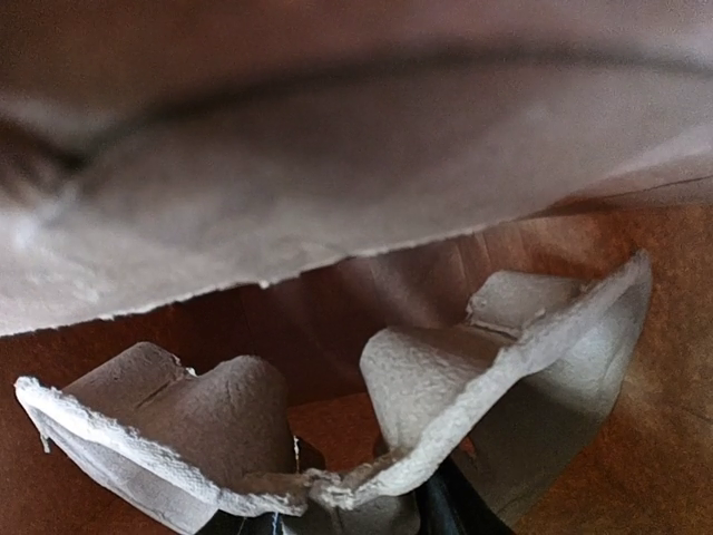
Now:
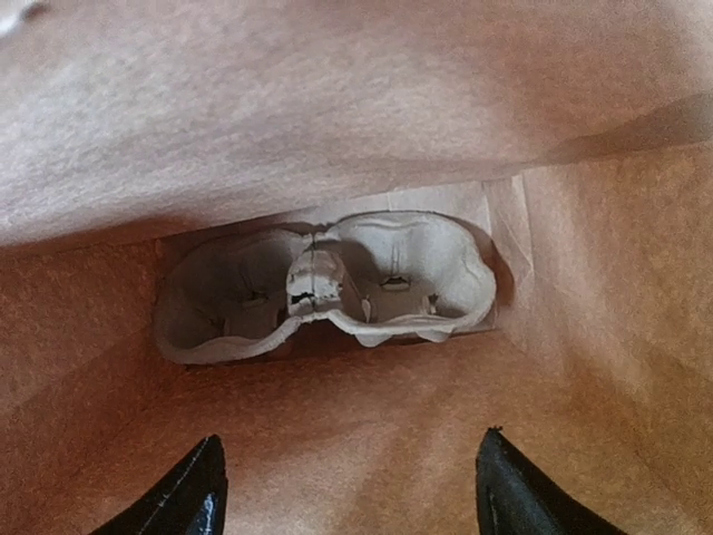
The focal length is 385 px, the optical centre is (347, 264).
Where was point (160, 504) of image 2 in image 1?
on the gripper
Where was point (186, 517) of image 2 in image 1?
on the gripper
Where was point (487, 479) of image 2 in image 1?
on the gripper
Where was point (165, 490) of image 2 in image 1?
on the gripper
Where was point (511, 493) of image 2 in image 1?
on the gripper
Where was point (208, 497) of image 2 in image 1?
on the gripper
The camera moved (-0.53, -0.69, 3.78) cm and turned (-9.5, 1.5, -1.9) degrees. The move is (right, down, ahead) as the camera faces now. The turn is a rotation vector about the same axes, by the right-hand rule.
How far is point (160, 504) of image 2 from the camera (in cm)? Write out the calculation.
In image 1: it moves with the camera, so can't triangulate
Depth ≈ 6.0 cm
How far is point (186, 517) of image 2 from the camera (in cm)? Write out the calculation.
In image 1: it moves with the camera, so can't triangulate
Depth ≈ 6.6 cm
